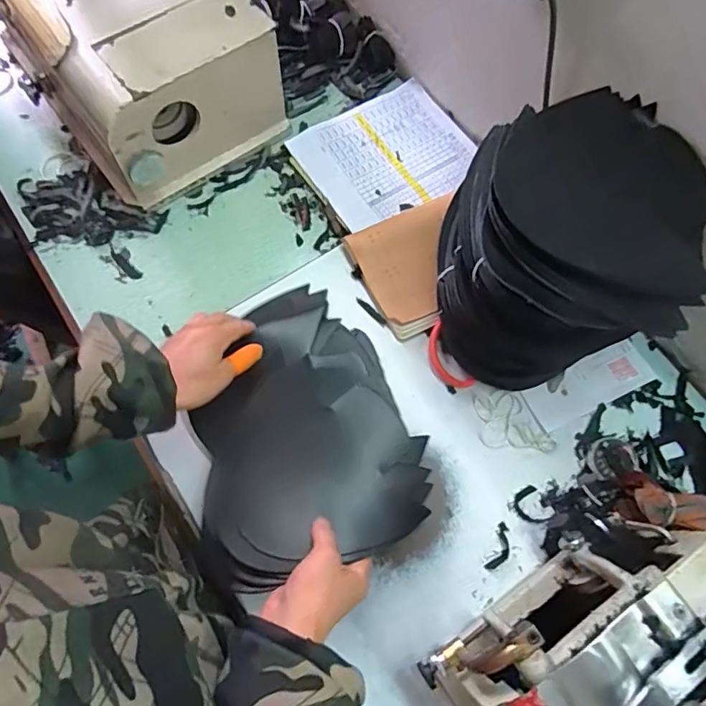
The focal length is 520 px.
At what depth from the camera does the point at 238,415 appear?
532 millimetres

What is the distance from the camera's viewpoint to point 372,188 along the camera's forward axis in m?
0.67

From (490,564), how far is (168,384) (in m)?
0.35

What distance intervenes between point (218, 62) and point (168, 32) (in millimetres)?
64

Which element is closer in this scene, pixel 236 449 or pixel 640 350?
pixel 236 449

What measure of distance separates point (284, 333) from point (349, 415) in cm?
12.3

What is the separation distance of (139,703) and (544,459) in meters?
0.43

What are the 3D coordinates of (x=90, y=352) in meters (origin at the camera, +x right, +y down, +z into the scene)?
(-0.213, 0.000, 0.423)

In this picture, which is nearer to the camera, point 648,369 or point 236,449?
point 236,449

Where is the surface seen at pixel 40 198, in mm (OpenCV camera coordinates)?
(-376, -186, 628)

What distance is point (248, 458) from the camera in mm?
515

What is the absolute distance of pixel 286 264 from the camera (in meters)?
0.63

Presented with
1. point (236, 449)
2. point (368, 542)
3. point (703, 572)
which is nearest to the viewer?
point (703, 572)

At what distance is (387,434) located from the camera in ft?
1.68

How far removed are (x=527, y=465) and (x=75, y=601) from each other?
435 mm

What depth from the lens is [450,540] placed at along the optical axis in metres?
0.53

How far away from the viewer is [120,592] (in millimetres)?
302

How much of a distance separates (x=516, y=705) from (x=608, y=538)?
0.629 feet

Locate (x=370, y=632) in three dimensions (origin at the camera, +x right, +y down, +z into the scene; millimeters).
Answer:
(17, 267, 499)

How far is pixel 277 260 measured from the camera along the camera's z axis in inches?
24.79

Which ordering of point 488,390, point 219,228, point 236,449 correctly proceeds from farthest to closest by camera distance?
1. point 219,228
2. point 488,390
3. point 236,449

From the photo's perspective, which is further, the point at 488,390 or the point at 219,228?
the point at 219,228

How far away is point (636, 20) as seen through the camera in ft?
1.44
